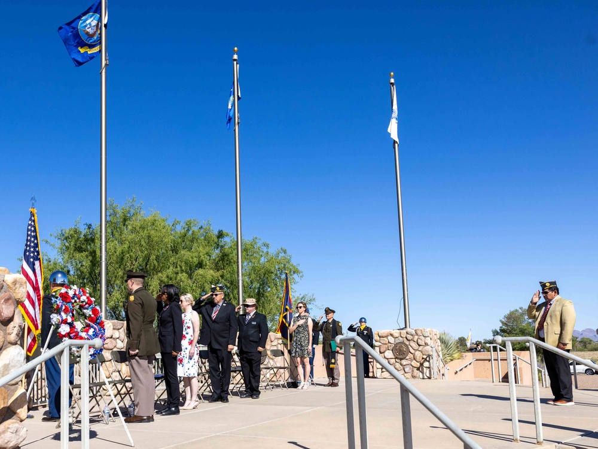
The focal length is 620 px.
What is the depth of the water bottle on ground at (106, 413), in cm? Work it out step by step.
Opposite edges: (106, 404), (106, 424)
Real size ~ 25.8 cm
Size in pixels = 424 - 404 = 20 px
Distance = focal length * real size / size in pixels = 620 * 25.8 / 20 = 799.8 cm
